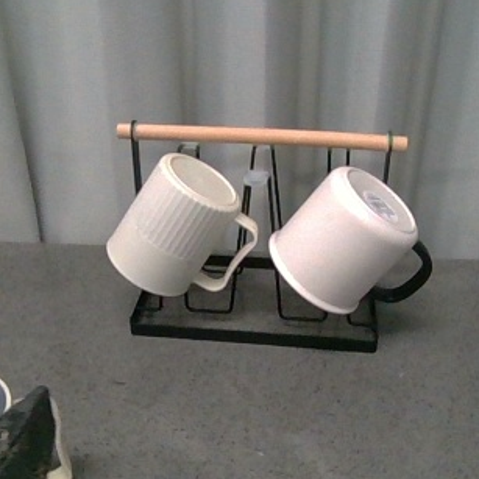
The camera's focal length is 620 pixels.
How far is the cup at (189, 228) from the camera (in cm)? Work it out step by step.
True span ~ 11.5 cm
Edges: (149, 290), (224, 177)
Apparent span = sqrt((224 - 149)**2 + (290 - 177)**2) = 136 px
Distance = focal length * true span / apparent span = 620 * 11.5 / 136 = 52.4 cm
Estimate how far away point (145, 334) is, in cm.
57.2
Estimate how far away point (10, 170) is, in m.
0.68
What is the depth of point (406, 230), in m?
0.48
